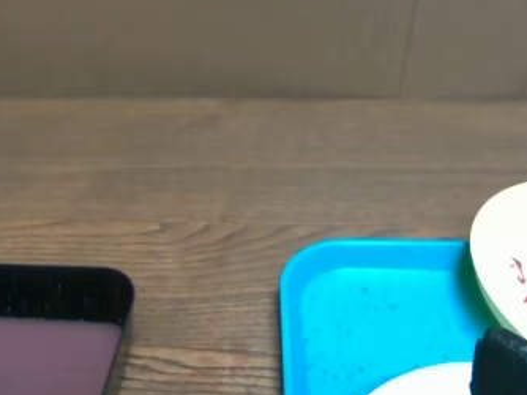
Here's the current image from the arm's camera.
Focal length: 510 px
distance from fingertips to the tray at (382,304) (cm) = 25.5
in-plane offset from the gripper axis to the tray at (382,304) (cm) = right 10.0, then down 14.7
